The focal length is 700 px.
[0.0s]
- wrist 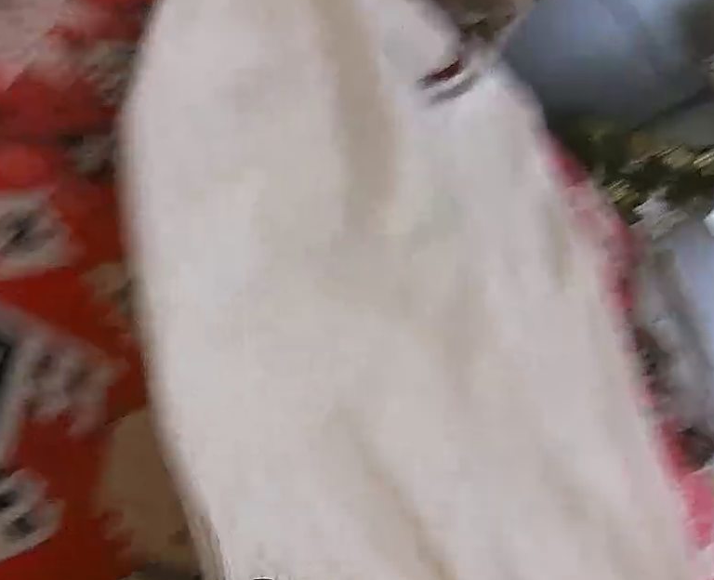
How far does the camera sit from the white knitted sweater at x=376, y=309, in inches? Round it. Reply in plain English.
Around 11 inches.
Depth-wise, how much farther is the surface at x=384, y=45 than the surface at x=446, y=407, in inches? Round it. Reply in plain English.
That's about 6 inches.
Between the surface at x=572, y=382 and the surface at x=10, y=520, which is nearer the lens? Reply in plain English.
The surface at x=10, y=520 is closest.
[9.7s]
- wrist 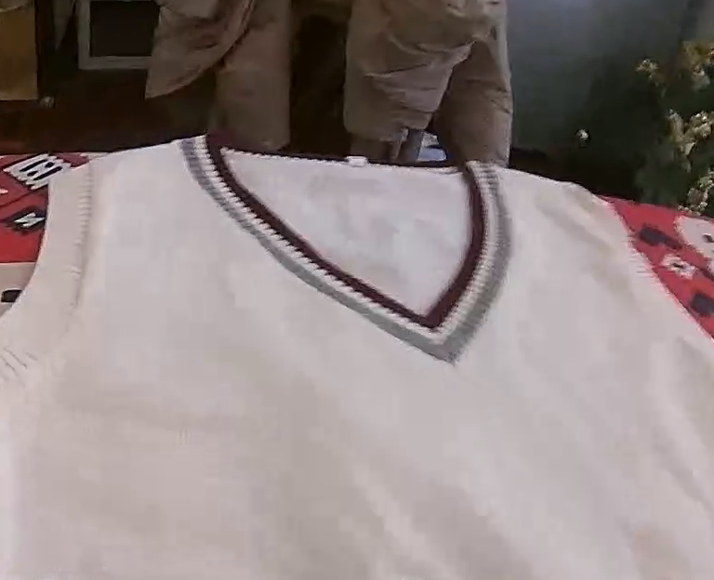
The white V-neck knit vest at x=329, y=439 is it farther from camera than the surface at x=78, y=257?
No.
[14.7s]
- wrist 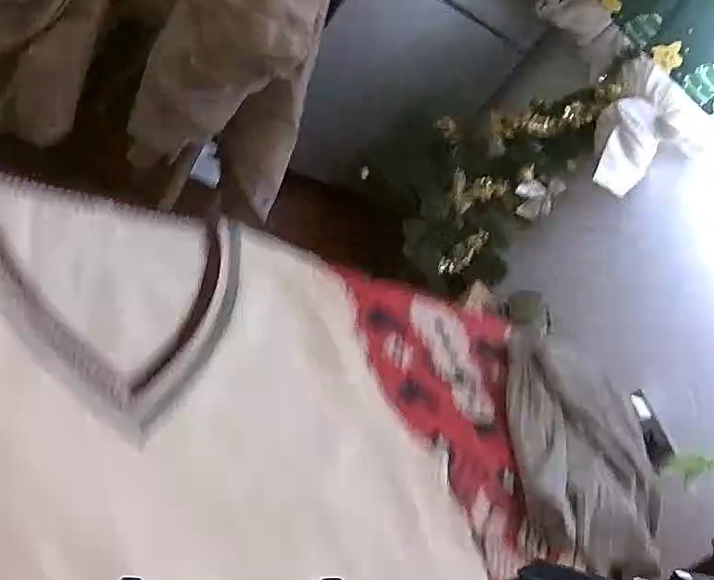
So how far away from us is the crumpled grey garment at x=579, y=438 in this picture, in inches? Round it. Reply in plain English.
The depth is 22 inches.
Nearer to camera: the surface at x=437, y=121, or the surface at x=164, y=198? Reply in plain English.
Looks like the surface at x=164, y=198.
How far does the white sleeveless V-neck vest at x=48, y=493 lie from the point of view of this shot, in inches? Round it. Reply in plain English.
Roughly 11 inches.
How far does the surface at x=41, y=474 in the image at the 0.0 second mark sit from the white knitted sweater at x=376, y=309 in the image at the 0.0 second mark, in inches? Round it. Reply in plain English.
That's roughly 6 inches.
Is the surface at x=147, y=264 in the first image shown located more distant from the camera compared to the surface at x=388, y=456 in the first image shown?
No.
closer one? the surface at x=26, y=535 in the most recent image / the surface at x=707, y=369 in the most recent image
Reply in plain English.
The surface at x=26, y=535 in the most recent image.
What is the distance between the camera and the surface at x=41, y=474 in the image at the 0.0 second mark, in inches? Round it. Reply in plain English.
Depth: 6 inches.
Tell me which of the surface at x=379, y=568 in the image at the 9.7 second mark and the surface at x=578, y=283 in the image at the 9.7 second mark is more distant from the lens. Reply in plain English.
The surface at x=578, y=283 in the image at the 9.7 second mark, by depth.
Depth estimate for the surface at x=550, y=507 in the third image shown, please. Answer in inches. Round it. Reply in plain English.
Around 18 inches.
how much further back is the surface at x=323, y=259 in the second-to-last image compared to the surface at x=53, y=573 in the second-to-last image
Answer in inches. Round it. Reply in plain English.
It's 7 inches farther away.
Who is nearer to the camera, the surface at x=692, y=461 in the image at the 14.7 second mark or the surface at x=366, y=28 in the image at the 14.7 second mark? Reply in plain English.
The surface at x=692, y=461 in the image at the 14.7 second mark is nearer.
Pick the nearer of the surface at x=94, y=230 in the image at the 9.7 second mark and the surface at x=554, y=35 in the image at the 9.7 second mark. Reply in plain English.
That's the surface at x=94, y=230 in the image at the 9.7 second mark.
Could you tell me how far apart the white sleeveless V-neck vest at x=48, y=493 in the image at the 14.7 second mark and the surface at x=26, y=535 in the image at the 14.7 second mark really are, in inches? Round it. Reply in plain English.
About 1 inch.
